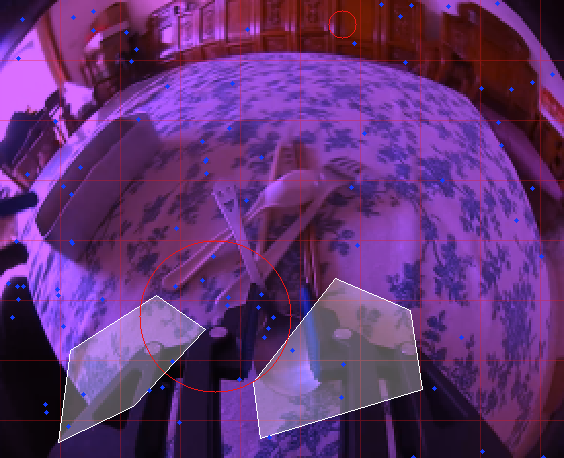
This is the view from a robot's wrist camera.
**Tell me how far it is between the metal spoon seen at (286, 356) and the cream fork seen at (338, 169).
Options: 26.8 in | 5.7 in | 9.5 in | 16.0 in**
5.7 in

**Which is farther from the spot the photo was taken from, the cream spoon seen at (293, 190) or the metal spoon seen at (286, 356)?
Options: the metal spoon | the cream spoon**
the cream spoon

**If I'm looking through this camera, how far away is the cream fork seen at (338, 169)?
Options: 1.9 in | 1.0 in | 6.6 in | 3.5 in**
6.6 in

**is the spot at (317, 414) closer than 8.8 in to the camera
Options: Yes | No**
Yes

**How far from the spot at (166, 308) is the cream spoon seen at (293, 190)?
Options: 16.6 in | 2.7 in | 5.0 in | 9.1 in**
5.0 in

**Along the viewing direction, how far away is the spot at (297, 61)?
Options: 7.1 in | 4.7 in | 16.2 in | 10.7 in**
16.2 in

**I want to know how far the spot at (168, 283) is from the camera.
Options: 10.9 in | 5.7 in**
5.7 in

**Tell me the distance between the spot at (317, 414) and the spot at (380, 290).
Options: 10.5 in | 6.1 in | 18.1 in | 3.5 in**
3.5 in

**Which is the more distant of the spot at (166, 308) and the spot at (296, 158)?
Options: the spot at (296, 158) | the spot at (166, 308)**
the spot at (296, 158)

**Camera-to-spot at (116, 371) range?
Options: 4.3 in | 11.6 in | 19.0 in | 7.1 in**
4.3 in

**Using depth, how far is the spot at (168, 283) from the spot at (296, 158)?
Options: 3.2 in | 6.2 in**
6.2 in

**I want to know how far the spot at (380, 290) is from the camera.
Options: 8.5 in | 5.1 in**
5.1 in

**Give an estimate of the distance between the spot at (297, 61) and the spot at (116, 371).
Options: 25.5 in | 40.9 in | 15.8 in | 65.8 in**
25.5 in

